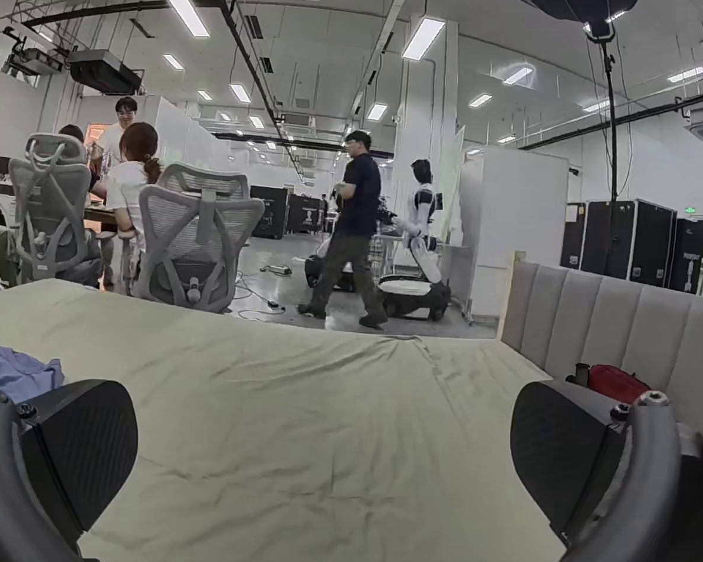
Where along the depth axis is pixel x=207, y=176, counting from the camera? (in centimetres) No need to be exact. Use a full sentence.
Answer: In camera coordinates, pixel x=207, y=176 has a depth of 113 cm.
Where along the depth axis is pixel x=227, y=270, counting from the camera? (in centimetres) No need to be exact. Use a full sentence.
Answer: In camera coordinates, pixel x=227, y=270 has a depth of 143 cm.
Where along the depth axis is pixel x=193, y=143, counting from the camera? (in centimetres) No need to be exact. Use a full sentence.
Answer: In camera coordinates, pixel x=193, y=143 has a depth of 719 cm.
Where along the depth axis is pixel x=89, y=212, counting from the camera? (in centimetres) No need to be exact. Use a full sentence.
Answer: In camera coordinates, pixel x=89, y=212 has a depth of 171 cm.
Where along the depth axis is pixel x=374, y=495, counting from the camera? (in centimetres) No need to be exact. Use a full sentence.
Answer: In camera coordinates, pixel x=374, y=495 has a depth of 50 cm.
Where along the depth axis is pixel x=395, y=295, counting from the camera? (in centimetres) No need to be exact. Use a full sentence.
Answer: In camera coordinates, pixel x=395, y=295 has a depth of 315 cm.
